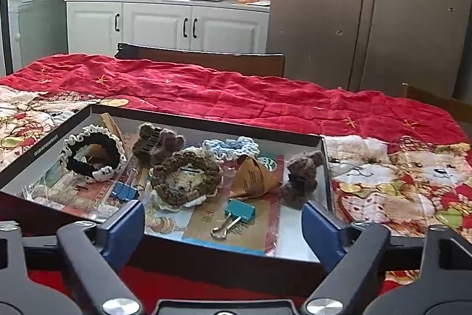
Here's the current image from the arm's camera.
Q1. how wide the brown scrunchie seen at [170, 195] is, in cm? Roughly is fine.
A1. Around 7 cm, I'd say.

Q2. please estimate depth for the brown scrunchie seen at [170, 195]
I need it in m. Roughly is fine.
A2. That's 0.33 m.

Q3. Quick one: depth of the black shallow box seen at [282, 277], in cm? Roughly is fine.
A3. The camera is 24 cm from the black shallow box seen at [282, 277].

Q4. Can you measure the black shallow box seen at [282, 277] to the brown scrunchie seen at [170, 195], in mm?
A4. Somewhere around 136 mm.

